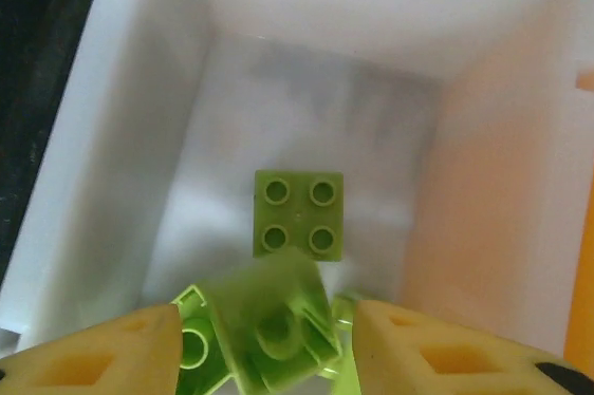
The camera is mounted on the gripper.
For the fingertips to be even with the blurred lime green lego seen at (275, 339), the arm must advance 23 millimetres.
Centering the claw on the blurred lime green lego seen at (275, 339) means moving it 3 millimetres right and 31 millimetres down.
